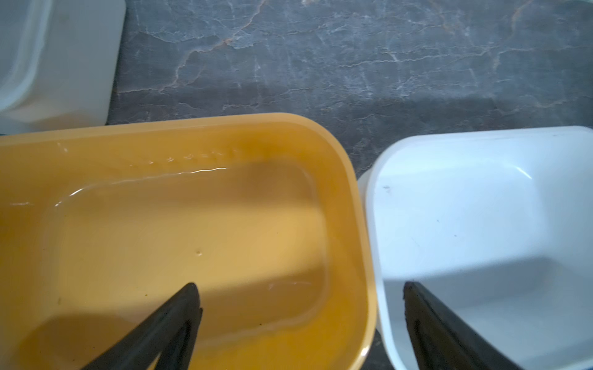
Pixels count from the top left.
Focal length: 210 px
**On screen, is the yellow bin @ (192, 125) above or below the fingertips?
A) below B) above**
B

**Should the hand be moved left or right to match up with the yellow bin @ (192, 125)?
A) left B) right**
A

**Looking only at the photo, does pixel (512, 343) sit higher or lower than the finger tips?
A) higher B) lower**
B

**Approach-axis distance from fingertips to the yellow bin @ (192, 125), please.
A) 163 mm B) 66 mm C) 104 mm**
B

